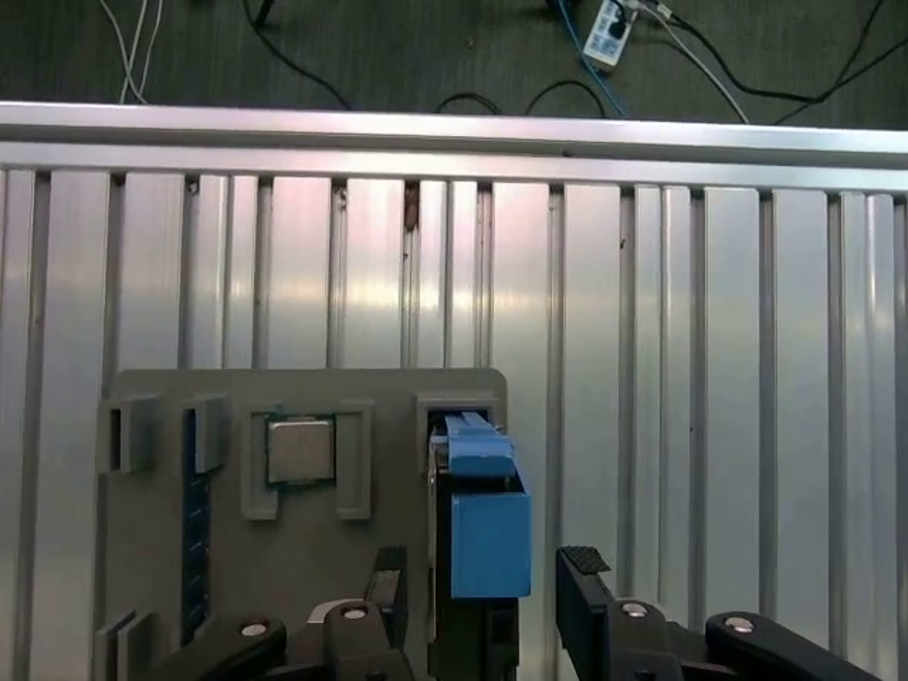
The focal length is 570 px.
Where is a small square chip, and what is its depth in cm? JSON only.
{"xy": [301, 451], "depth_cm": 28.4}
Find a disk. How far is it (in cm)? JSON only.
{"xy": [483, 539], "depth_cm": 14.4}
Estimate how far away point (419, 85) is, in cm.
116.7
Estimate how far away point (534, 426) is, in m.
0.306
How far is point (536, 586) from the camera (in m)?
0.303
